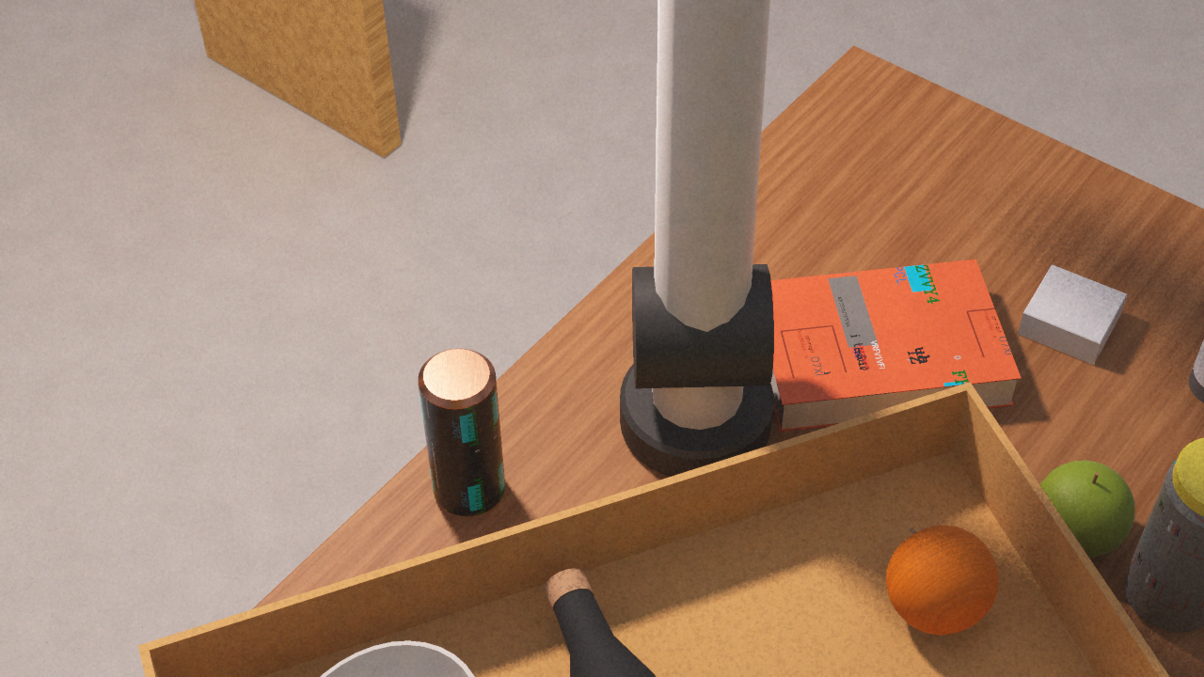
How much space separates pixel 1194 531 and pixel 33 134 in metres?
1.878

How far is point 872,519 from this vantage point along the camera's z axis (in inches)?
48.76

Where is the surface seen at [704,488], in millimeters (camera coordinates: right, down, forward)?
(71, 104, 1191)

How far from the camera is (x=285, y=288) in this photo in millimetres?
2274

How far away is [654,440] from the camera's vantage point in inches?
49.12

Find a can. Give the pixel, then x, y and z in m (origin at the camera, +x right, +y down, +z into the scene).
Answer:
(462,431), at (-0.095, 0.063, 1.166)

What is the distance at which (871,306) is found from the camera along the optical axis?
1.333 m

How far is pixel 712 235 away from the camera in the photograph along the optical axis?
3.660ft

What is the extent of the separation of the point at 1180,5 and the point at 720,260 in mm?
1781

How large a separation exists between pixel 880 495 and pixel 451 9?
1.596 metres

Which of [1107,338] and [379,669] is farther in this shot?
[1107,338]

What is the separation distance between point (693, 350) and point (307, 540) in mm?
956

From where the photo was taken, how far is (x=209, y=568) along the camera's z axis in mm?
1986

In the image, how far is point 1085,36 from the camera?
2.600 meters

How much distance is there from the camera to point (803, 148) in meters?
1.500

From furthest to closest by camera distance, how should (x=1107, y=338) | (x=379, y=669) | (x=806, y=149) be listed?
1. (x=806, y=149)
2. (x=1107, y=338)
3. (x=379, y=669)

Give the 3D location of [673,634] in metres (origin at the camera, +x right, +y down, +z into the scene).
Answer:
(0.050, 0.204, 1.178)

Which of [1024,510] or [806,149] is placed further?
[806,149]
